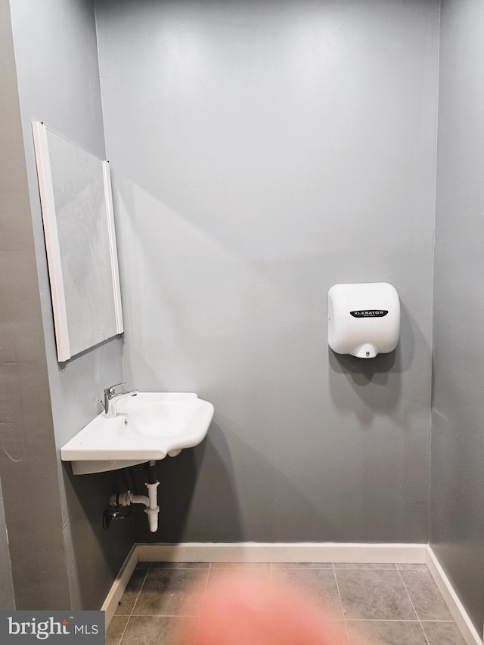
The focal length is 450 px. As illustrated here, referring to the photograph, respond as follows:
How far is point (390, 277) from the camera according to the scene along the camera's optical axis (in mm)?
2100

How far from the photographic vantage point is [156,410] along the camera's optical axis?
2.07 metres

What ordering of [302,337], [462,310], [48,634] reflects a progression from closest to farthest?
[48,634] → [462,310] → [302,337]

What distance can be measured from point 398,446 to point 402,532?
45cm

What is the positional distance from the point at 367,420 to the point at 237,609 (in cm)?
102

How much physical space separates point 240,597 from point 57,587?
0.85m

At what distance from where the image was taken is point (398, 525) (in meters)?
2.24

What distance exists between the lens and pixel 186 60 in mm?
2027

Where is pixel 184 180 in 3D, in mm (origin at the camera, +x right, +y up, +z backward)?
(-267, 657, -2096)

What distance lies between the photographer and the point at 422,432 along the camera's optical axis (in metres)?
2.18

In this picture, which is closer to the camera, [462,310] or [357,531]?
[462,310]

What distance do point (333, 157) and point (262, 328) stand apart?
84cm

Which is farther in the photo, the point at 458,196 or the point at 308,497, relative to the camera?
the point at 308,497

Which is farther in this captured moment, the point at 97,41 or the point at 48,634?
the point at 97,41

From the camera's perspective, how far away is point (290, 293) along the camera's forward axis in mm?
2133

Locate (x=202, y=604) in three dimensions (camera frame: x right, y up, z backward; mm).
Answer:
(-175, -1244, -2000)

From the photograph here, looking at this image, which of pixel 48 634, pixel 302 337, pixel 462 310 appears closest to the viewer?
pixel 48 634

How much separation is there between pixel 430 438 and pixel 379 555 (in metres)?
0.64

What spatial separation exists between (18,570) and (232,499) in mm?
990

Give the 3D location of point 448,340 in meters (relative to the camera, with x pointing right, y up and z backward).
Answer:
(0.89, -0.08, -1.96)

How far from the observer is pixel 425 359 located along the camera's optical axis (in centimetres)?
214

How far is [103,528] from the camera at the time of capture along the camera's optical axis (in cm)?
192

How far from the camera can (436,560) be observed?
212 cm
